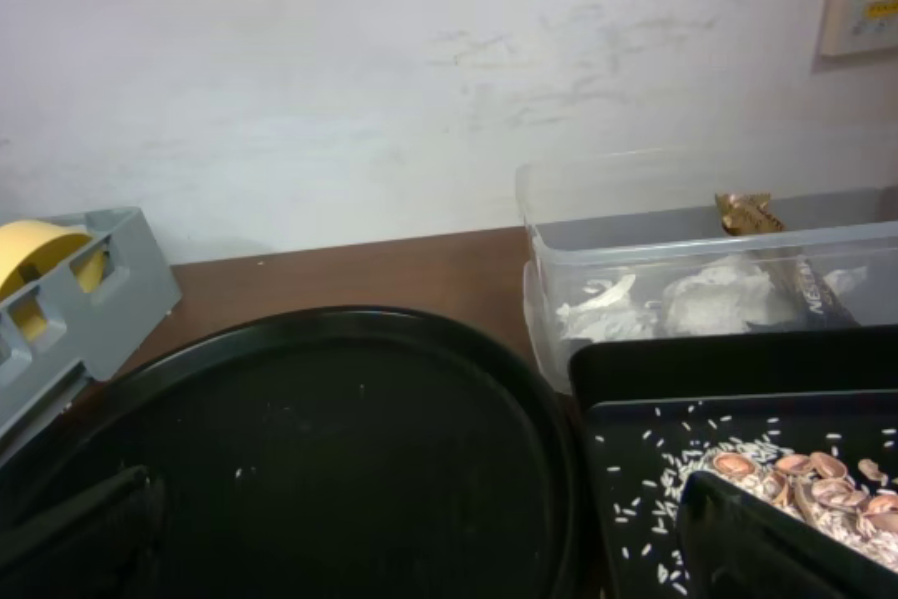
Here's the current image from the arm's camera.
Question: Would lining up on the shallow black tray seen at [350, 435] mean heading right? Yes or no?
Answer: No.

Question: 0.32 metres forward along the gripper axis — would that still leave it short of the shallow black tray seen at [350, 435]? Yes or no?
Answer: No.

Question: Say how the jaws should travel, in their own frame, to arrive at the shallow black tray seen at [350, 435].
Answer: Left 0.046 metres, then down 0.159 metres, then forward 0.214 metres.

